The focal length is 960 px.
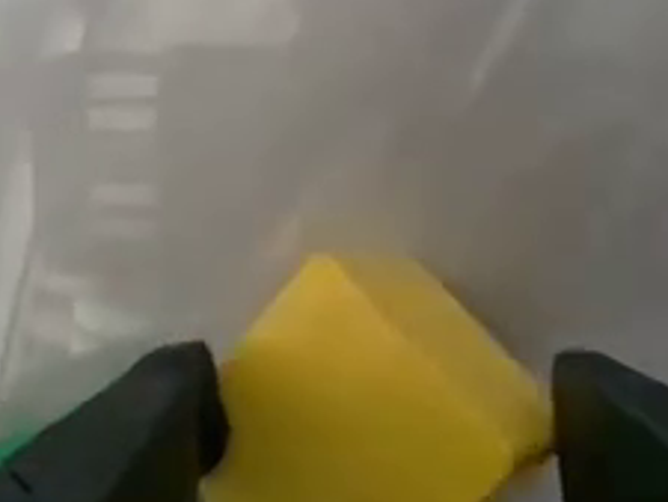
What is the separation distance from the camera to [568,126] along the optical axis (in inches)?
4.32

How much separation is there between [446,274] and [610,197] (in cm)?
2.1

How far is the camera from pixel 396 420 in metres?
0.099

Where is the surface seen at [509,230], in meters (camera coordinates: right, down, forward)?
(0.020, -0.002, 0.114)

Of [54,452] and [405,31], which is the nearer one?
[54,452]

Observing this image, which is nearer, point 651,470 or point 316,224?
point 651,470

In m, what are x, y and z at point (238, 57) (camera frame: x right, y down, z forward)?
(-0.011, -0.022, 0.108)

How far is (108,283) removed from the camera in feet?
0.386

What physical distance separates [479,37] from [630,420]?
0.145 feet

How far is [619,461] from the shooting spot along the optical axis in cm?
8.8

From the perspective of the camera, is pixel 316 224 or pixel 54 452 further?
pixel 316 224

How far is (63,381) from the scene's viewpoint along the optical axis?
0.122 meters

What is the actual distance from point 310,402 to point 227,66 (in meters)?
0.039

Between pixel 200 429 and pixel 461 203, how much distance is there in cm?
3.9

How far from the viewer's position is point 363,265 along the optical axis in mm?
105

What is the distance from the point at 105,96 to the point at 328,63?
0.085ft

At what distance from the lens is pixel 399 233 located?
0.376 feet

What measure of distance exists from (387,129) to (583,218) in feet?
0.082

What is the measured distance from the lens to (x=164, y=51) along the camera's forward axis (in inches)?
4.25

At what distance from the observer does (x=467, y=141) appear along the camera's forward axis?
0.111 metres

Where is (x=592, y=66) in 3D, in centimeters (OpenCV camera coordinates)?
(2.8, -2.0, 10.8)
